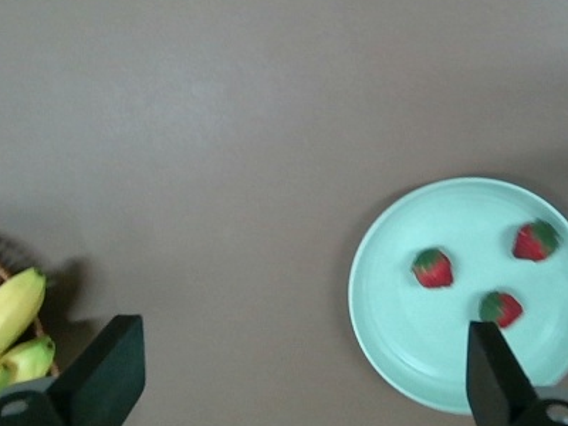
[INFO] gripper opening for the small red strawberry located at (x=432, y=271): 0.03 m
[INFO] the mint-green plate camera range: 0.48 m
